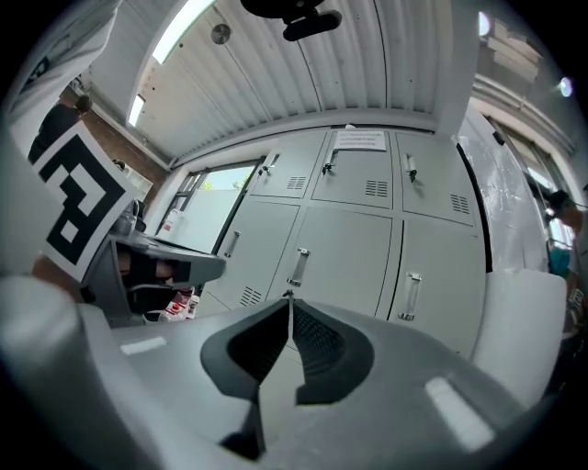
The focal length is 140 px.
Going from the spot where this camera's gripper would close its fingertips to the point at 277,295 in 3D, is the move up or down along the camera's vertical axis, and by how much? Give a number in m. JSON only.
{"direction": "down", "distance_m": 0.127}

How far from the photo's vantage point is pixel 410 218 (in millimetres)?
314

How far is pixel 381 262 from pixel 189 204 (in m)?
3.212

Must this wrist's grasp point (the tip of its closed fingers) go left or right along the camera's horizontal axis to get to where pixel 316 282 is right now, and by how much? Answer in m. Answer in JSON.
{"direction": "right", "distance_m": 0.072}

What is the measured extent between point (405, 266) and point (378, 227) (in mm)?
124

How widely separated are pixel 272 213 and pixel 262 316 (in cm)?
44.0

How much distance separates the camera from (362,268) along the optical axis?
1.048 feet

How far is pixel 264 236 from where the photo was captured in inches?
18.54

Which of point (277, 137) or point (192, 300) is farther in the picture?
point (277, 137)

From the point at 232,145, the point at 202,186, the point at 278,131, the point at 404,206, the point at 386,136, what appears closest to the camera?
the point at 404,206

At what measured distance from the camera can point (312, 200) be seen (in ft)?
1.497

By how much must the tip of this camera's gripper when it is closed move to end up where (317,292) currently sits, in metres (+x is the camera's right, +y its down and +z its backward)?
(0.073, 0.104, -0.230)

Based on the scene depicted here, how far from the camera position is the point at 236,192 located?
1.923 meters

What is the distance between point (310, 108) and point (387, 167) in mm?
1538

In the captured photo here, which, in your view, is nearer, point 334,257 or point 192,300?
point 334,257

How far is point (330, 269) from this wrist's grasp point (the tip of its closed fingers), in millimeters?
270

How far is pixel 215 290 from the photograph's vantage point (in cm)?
45.6

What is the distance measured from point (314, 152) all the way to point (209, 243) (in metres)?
1.767

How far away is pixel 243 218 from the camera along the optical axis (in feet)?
1.790

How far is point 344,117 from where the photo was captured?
1.125m

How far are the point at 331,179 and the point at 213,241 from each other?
1.727 meters

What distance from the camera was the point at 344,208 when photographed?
0.401m

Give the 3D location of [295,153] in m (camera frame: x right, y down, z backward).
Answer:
(0.018, -0.363, -0.597)

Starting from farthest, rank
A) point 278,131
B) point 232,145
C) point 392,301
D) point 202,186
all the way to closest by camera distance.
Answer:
point 202,186
point 232,145
point 278,131
point 392,301

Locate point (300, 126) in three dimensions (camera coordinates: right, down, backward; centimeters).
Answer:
(10.9, -123.5, -139.4)

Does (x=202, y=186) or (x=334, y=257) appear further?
(x=202, y=186)

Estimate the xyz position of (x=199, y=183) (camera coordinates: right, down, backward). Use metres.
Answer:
(-2.007, -1.063, -2.628)
